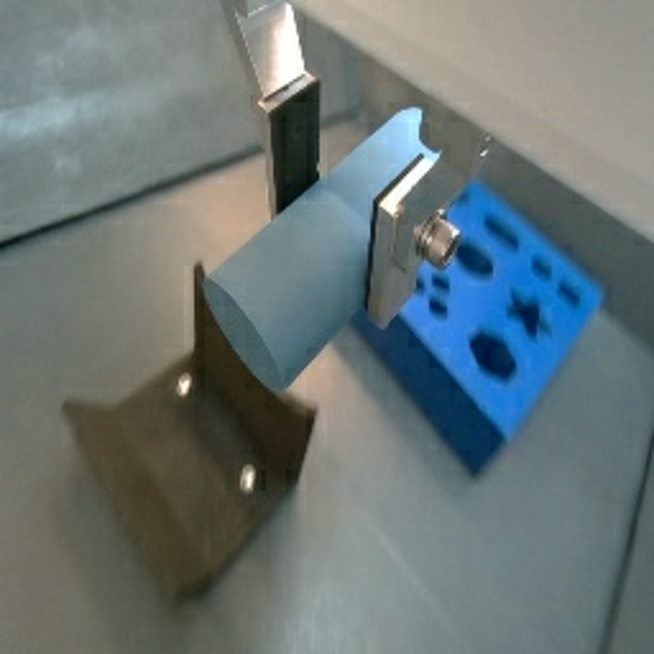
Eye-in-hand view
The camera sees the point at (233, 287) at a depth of 11.6 cm.
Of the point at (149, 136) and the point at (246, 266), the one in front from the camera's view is the point at (246, 266).
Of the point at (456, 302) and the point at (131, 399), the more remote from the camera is the point at (456, 302).
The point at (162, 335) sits 33.6 cm from the camera.
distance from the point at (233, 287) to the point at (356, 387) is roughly 24.8 cm
